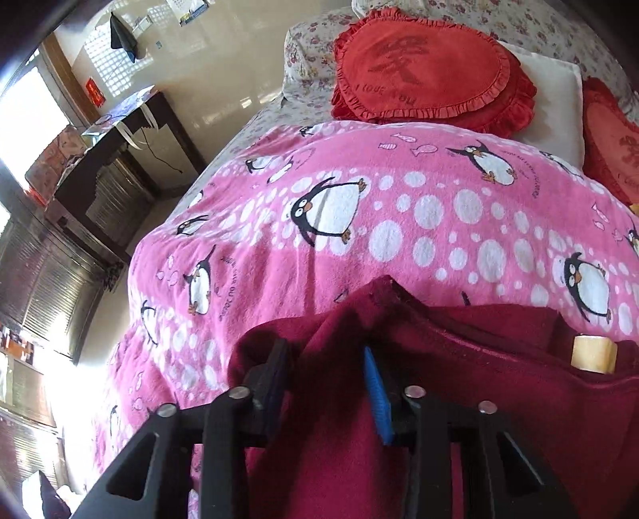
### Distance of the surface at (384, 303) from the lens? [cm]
9.0

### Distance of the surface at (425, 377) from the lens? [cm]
9.4

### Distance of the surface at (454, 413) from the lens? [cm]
6.2

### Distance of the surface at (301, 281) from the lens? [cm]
14.6

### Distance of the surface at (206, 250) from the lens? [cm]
19.2

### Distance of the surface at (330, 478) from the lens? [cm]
8.4

